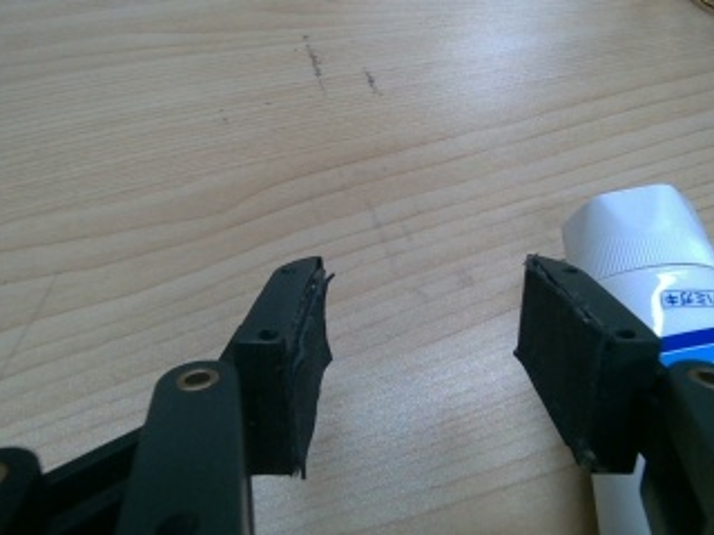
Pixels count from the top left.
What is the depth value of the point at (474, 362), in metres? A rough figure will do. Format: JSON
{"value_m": 0.14}
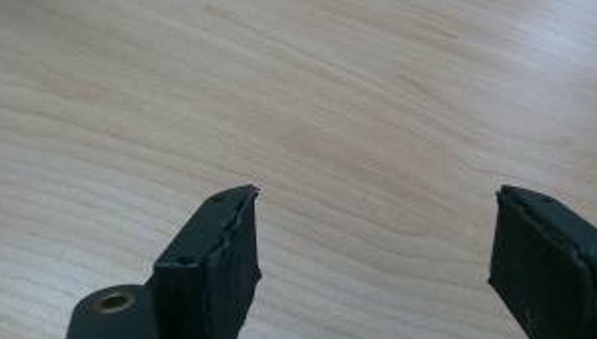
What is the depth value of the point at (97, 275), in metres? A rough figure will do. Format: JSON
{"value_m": 0.15}
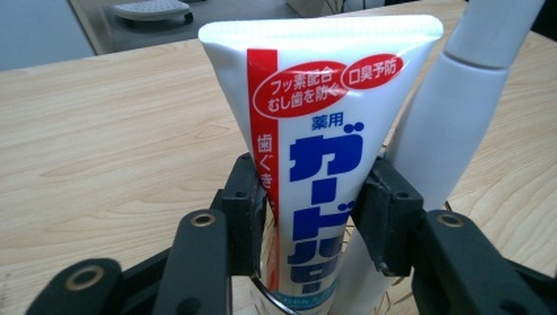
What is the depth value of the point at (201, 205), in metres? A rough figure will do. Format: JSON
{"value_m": 0.21}
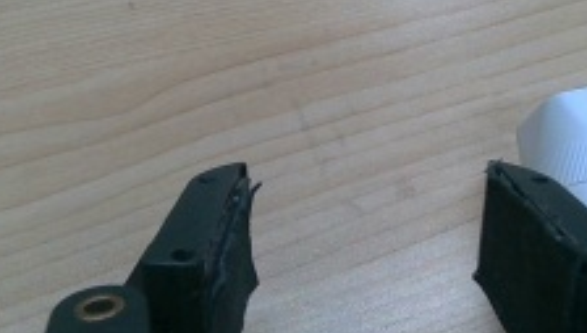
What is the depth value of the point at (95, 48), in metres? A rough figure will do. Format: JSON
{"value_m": 0.19}
